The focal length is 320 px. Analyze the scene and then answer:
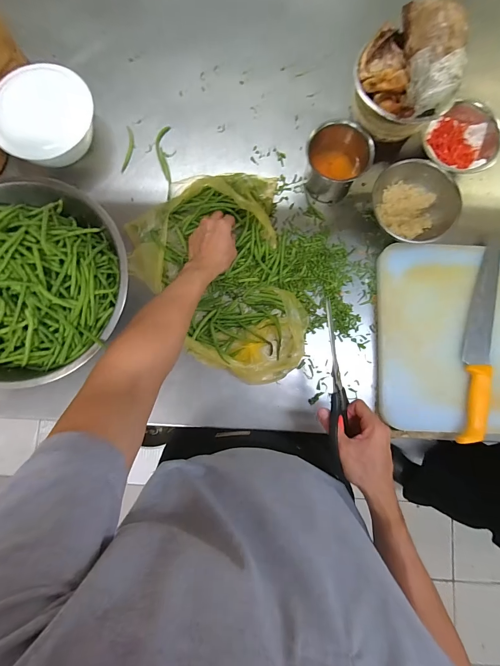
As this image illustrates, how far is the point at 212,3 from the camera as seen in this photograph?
0.762 meters

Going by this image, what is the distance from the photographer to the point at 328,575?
0.853 ft

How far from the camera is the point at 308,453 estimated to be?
0.532m

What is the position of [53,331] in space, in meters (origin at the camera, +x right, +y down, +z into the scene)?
(-0.304, -0.002, 0.489)

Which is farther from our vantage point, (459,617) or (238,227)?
(459,617)

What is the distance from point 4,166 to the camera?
0.632 m

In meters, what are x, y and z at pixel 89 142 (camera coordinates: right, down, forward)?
(-0.322, -0.381, 0.634)

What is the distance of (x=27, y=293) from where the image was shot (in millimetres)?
453

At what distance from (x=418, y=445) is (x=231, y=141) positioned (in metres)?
1.426

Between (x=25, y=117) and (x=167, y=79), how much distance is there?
0.944 ft

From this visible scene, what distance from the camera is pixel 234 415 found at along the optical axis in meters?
0.597

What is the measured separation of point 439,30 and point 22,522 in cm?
76.3

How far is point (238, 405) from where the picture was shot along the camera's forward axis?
1.972 ft

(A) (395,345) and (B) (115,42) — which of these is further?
(B) (115,42)

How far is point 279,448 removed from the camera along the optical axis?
1.794ft

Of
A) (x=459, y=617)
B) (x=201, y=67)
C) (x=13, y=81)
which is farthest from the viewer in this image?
(x=459, y=617)

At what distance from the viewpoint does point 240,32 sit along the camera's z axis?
820 millimetres

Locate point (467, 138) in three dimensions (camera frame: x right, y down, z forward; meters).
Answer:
(0.435, -0.389, 0.632)

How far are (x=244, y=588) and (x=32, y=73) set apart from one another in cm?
82.5

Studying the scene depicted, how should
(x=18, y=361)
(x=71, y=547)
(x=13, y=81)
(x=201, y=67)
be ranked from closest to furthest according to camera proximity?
1. (x=71, y=547)
2. (x=18, y=361)
3. (x=13, y=81)
4. (x=201, y=67)

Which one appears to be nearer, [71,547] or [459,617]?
[71,547]

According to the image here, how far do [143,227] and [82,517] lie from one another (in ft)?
1.698

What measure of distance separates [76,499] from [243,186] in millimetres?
550
